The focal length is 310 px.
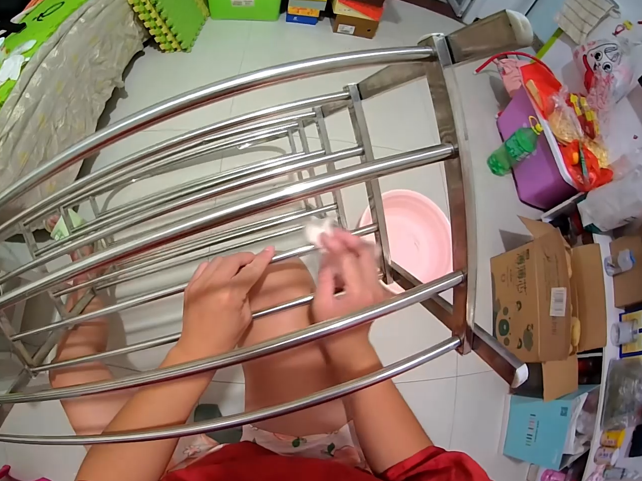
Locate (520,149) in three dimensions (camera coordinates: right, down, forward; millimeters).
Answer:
(843, -382, 1053)

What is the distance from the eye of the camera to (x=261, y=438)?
35.9cm

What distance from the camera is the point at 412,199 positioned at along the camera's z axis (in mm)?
953

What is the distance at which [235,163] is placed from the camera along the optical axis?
94.6 cm

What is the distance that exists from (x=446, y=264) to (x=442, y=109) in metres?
0.843

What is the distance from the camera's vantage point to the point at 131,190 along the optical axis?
0.912 metres

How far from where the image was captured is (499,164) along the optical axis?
1232 millimetres

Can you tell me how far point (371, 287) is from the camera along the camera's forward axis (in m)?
0.305

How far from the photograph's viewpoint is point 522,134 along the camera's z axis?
1.015 meters

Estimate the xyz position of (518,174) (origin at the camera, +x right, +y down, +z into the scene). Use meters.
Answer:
(0.932, -0.310, 1.202)

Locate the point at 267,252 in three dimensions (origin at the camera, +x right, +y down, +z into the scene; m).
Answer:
(-0.057, 0.013, 0.331)

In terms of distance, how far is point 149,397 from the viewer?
23.1cm

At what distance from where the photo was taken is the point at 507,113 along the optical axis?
1.312 meters
